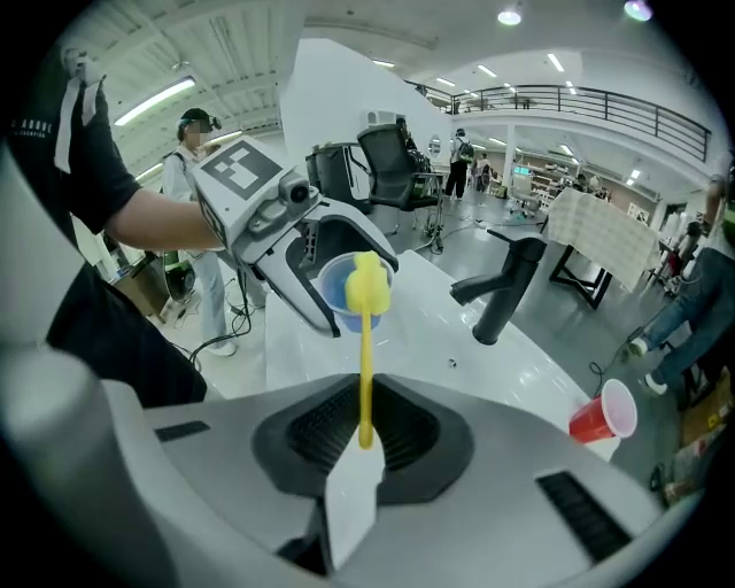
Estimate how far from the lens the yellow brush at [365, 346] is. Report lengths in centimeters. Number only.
12.3

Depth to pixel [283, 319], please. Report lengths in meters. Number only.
0.341

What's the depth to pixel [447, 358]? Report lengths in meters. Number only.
0.247

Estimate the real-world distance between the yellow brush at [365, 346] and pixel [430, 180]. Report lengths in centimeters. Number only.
150.7

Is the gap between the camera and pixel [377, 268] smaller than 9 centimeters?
No.

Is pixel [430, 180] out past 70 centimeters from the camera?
Yes.

